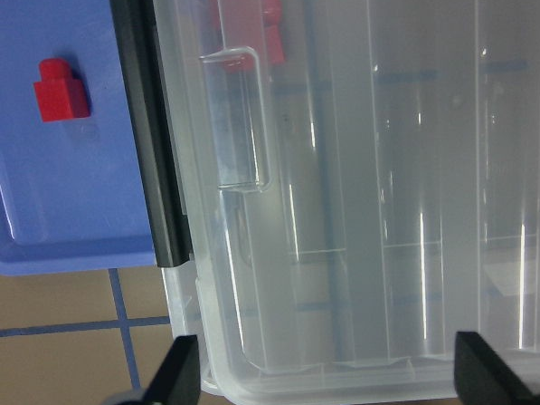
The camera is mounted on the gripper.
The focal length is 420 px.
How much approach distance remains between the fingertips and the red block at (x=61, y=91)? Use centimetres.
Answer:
Roughly 24.5 cm.
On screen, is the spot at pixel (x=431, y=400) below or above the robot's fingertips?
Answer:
Below.
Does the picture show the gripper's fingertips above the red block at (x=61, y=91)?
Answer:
No.
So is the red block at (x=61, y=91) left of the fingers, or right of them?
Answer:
Left.
